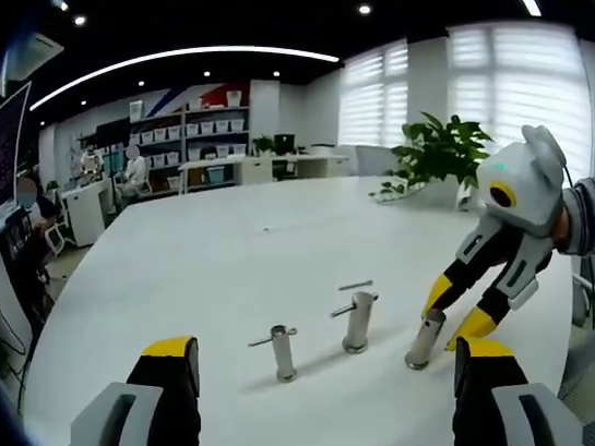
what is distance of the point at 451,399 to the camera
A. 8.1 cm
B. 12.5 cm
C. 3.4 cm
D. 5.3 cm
B

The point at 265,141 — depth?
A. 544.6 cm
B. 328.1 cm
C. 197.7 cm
B

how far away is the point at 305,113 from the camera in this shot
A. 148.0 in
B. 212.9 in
B

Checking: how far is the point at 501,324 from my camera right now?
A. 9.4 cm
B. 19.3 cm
B

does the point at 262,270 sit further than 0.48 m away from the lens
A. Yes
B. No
B

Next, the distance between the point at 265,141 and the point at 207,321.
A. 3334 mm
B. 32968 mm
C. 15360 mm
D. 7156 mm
A

